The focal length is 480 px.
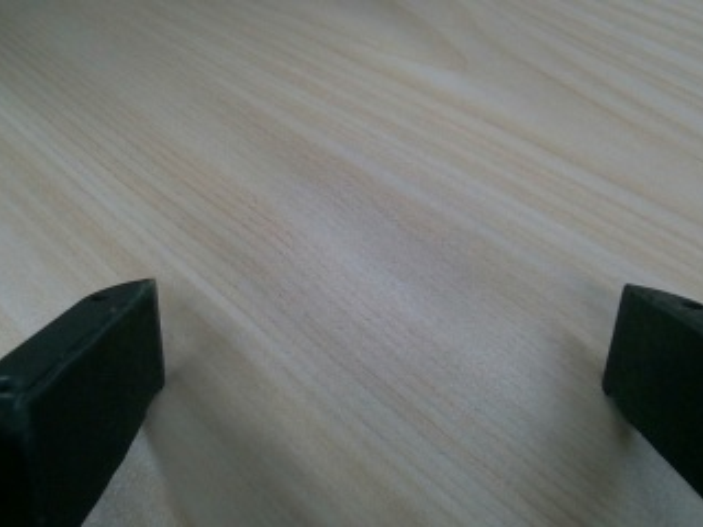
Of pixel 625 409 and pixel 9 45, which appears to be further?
pixel 9 45

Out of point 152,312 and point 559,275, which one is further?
point 559,275

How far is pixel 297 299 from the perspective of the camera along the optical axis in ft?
0.35

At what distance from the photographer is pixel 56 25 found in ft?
0.49

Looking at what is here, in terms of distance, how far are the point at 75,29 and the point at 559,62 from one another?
0.15m

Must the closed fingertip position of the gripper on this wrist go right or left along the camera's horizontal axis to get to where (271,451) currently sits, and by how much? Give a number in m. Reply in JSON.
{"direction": "left", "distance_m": 0.020}

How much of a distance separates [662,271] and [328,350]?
8.0 centimetres

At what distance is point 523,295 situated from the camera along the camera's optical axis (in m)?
0.11

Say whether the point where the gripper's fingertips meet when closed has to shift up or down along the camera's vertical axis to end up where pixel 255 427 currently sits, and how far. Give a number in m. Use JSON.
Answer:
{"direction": "down", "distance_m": 0.026}

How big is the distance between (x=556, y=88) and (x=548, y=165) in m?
0.03

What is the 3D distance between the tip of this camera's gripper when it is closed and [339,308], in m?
0.01

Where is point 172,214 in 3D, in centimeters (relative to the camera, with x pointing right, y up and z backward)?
(-4.4, 1.2, -11.6)

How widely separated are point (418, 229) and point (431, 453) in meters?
0.05

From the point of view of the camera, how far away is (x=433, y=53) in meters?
0.14

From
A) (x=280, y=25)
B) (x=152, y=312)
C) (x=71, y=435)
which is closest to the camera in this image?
(x=71, y=435)

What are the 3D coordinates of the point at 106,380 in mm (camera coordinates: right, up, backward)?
(-34, -16, -64)

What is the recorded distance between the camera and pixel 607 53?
0.484ft

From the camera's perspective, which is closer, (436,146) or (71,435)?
(71,435)

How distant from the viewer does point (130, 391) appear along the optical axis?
7.2 cm

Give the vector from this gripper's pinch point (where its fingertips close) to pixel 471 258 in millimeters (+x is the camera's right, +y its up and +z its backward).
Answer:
(23, 8, 0)

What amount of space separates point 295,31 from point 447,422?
0.403 feet

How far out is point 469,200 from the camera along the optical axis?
12.0 centimetres

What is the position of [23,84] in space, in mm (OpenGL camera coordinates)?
(-96, 53, -136)

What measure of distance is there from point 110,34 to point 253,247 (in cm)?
9.3

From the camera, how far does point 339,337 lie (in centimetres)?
10.3

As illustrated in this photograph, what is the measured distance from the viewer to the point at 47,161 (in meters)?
0.12

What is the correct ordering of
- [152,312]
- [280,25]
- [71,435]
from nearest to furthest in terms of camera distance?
[71,435] < [152,312] < [280,25]
